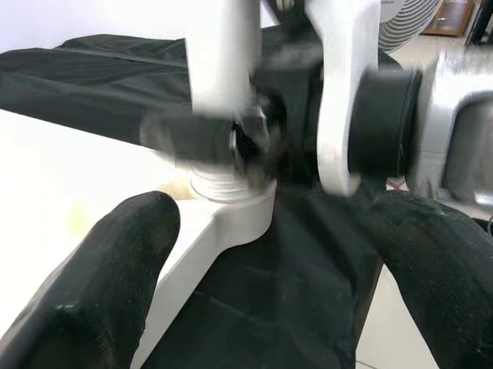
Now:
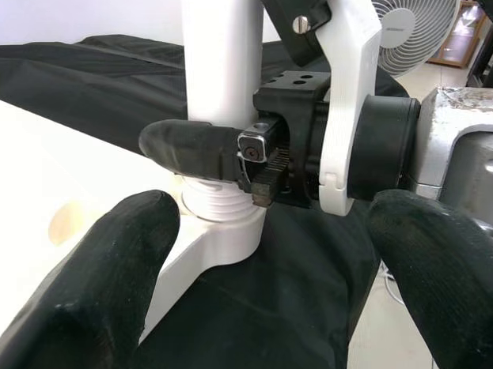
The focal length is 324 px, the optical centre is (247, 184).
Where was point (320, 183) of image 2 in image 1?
moved
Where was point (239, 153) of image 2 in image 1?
moved
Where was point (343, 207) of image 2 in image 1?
moved
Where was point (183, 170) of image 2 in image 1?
moved
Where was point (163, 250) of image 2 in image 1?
on the gripper
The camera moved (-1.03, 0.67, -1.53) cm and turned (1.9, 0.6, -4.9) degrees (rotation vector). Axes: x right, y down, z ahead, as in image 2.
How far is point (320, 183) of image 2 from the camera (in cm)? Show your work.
Match in image 1: it moved, so can't triangulate
Depth by eye ≈ 13.1 cm
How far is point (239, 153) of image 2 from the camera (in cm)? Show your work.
Match in image 1: it moved, so can't triangulate
Depth by eye ≈ 13.7 cm
